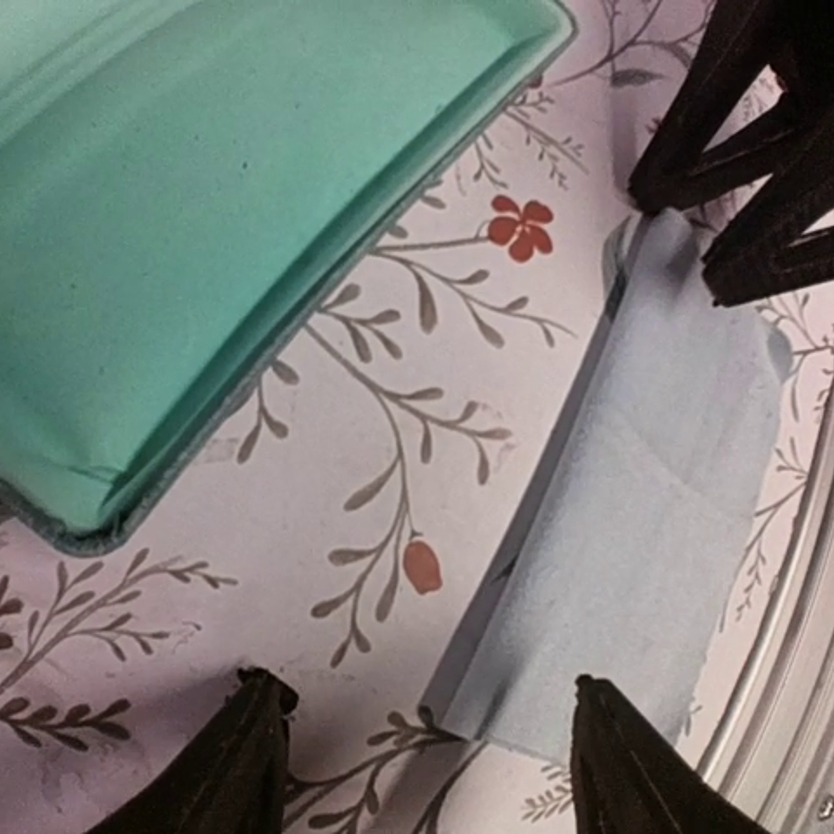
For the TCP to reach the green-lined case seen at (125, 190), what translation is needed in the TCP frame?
57 mm to the left, then 83 mm up, then 42 mm forward

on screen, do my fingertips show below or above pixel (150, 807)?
above

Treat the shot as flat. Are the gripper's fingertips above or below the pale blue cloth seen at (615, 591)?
below

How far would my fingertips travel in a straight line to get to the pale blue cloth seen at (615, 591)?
54 mm

